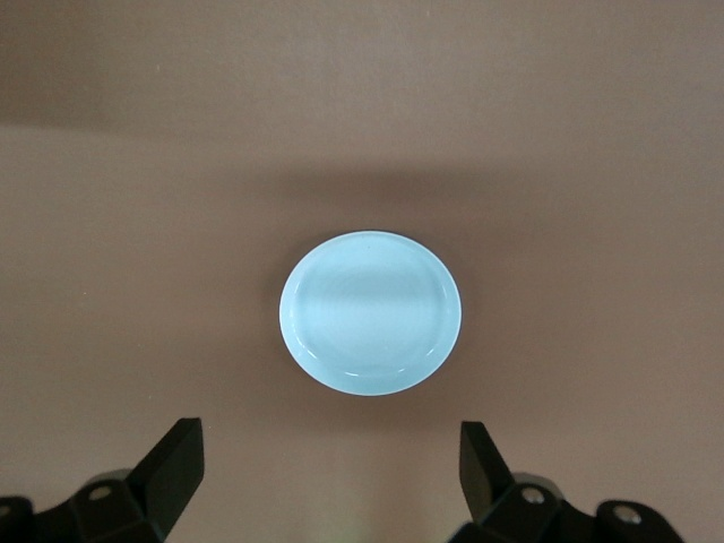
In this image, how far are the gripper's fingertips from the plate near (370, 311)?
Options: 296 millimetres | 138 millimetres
296 millimetres
